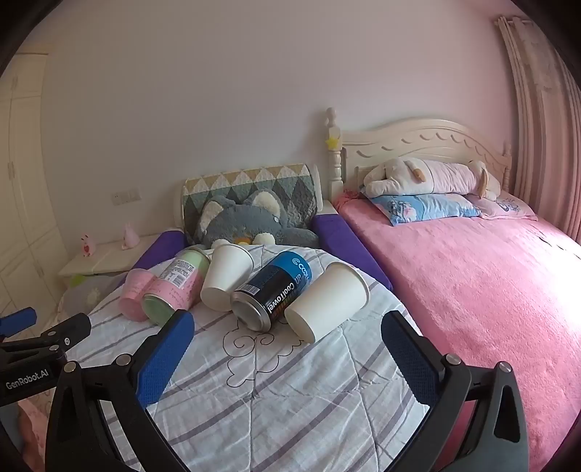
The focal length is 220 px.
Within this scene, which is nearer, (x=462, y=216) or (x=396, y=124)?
(x=462, y=216)

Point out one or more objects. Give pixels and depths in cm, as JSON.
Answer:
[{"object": "pink bed", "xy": [471, 291], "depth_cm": 45.6}, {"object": "plush dog", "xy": [428, 176], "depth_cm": 95.2}]

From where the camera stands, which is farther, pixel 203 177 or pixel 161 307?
pixel 203 177

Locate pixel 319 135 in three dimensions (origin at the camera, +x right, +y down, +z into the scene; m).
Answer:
(0.184, -0.615, 1.098)

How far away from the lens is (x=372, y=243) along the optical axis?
2.549ft

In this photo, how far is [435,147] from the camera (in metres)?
1.086

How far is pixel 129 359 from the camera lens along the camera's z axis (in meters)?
0.061

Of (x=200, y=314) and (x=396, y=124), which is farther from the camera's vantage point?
(x=396, y=124)

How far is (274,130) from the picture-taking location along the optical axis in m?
1.074

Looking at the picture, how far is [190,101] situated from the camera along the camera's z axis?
95.0 centimetres

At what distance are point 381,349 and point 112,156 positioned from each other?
162.0 cm

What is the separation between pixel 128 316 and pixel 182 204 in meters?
0.860

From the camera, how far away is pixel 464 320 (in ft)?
1.267

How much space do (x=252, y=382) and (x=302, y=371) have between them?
0.055 meters

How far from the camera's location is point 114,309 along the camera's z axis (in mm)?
310

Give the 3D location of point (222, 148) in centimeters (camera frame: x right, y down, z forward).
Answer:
(-34.1, -54.5, 109.4)

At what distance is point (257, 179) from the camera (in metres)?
1.049

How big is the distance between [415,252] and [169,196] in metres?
1.286
